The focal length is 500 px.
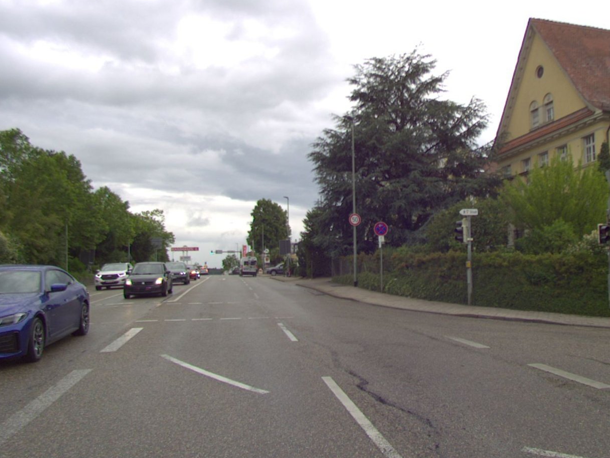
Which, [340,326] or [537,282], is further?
[537,282]

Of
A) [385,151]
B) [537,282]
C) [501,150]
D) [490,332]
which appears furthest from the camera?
[501,150]

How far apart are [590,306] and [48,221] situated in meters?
33.6

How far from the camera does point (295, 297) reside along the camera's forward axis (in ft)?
68.9

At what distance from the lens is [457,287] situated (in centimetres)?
1717

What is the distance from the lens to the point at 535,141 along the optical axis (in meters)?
31.8

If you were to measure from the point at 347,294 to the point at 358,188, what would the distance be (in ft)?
29.1

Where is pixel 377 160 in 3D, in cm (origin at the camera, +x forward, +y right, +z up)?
(2935, 431, 388)

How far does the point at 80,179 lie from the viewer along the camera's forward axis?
163 ft

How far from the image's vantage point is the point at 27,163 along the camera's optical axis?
123ft

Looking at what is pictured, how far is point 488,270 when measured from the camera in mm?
16247

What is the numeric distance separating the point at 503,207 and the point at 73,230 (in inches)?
1604

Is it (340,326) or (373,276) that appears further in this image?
(373,276)

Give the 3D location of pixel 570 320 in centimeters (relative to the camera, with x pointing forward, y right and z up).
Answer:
(1264, 705, -237)

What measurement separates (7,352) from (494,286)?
44.0 ft

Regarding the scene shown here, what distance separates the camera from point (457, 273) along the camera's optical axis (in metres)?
17.3

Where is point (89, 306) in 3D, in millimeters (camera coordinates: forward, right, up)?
(11337, -4623, -1640)

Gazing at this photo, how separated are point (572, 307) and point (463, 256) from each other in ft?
12.7

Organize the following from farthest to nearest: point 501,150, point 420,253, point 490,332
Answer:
point 501,150, point 420,253, point 490,332

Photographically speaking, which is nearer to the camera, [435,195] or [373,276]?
[373,276]

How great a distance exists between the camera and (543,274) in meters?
15.0

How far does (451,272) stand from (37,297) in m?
13.1

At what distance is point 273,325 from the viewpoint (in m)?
11.5
